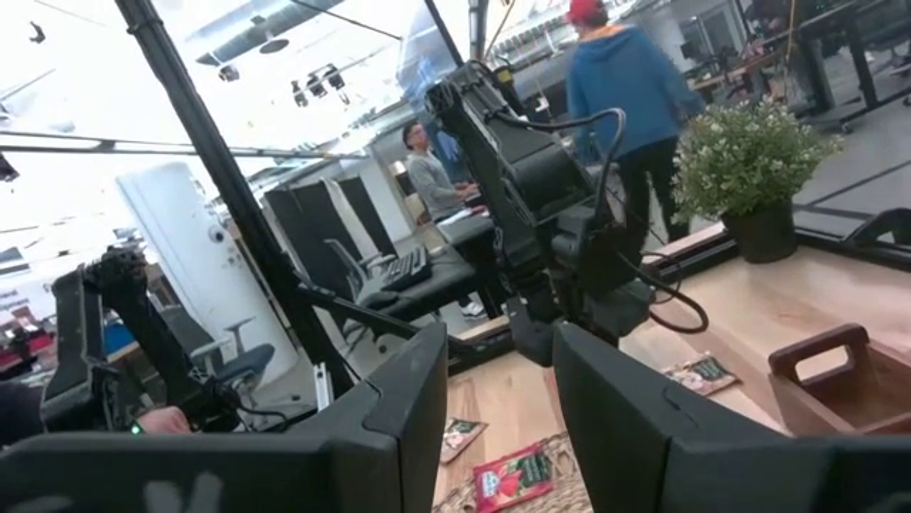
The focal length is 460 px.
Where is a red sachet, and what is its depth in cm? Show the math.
Location: (514, 479)
Endpoints: (476, 491), (550, 465)
Span in pixels = √((550 − 476)² + (491 − 465)²) = 78 px
Real span ≈ 7.5 cm
Distance from the camera = focal length × real span / span in pixels = 460 × 7.5 / 78 = 44.2 cm
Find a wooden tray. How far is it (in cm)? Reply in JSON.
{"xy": [851, 399], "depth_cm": 34.6}
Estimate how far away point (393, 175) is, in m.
4.541
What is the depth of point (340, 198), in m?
4.230
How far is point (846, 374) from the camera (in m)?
0.349
